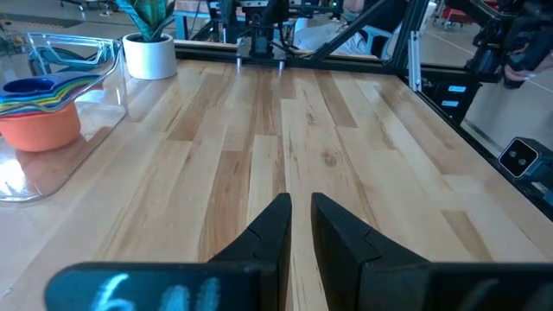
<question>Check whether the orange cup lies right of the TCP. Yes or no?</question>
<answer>No</answer>
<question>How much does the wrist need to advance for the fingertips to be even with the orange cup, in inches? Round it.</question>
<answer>~9 inches</answer>
